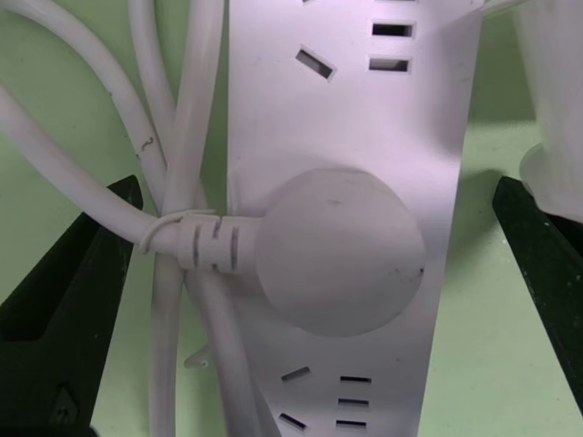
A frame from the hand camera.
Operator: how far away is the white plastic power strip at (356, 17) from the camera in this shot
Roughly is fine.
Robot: approximately 9 centimeters
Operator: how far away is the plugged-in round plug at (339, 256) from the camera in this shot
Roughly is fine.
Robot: approximately 9 centimeters
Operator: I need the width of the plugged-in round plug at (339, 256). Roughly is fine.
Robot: approximately 3 centimeters
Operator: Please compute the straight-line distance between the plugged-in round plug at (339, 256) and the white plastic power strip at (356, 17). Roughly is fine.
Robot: approximately 5 centimeters
